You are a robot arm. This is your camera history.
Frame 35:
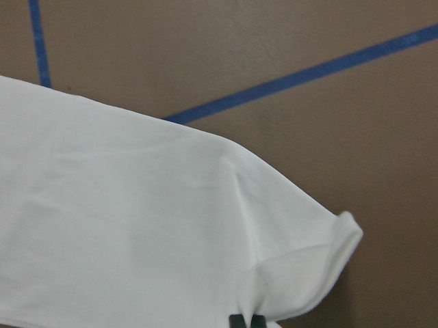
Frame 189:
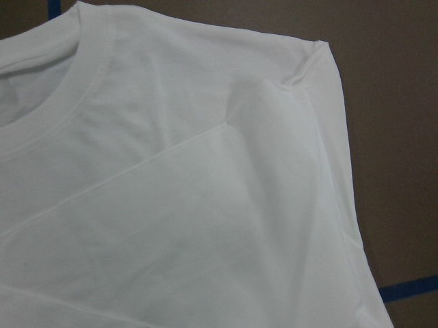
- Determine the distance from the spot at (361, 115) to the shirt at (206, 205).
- 14.3 centimeters
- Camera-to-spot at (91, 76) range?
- 24.4 centimeters
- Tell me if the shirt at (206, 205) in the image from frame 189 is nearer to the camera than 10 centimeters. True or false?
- false
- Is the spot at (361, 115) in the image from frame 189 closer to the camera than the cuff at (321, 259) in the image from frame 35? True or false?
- false
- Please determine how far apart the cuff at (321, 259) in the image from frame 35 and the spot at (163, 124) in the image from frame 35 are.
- 14.5 centimeters
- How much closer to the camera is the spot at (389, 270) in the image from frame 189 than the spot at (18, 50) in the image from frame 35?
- 6.2 centimeters
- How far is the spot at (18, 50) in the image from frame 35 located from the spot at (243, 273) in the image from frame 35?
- 27.3 centimeters
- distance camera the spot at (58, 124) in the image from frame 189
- 23.1 centimeters
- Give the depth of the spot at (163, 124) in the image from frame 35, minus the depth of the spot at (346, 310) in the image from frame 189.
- 4.1 centimeters
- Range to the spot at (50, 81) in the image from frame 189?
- 24.0 centimeters
